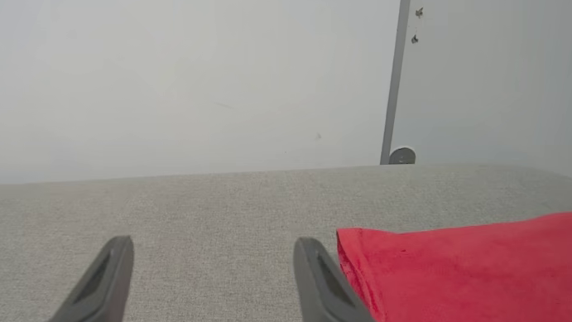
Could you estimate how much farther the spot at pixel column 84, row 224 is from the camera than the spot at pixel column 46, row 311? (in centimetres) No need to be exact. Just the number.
9
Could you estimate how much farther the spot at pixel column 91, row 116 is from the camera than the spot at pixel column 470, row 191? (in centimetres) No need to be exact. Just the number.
16
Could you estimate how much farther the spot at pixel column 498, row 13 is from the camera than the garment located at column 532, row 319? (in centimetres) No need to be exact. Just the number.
39
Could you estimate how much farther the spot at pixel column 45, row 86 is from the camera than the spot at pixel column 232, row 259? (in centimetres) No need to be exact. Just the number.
23
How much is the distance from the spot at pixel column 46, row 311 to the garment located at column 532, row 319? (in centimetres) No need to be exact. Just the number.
30
